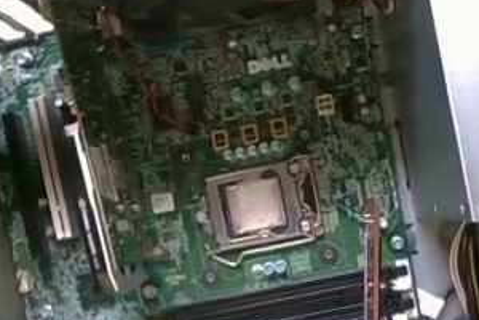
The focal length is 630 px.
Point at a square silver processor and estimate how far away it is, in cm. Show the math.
Location: (264, 205)
Edges: (210, 216), (316, 195)
Size in the image = sqrt((316 - 210)^2 + (216 - 195)^2) = 108 px
Real size ≈ 6.7 cm
Distance from the camera = focal length * real size / size in the image = 630 * 6.7 / 108 = 39.1 cm
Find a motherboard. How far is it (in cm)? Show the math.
Location: (186, 181)
Edges: (7, 228), (394, 159)
Size in the image = sqrt((394 - 7)^2 + (228 - 159)^2) = 393 px
Real size ≈ 24.5 cm
Distance from the camera = focal length * real size / size in the image = 630 * 24.5 / 393 = 39.3 cm
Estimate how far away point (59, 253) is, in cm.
39.3
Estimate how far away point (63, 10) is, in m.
0.331
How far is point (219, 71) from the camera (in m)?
0.388
